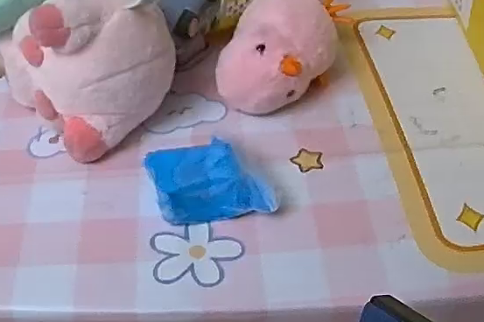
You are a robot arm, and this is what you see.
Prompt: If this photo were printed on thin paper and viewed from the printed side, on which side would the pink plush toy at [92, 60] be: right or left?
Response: Left

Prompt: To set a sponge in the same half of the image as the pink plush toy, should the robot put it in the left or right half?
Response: Left

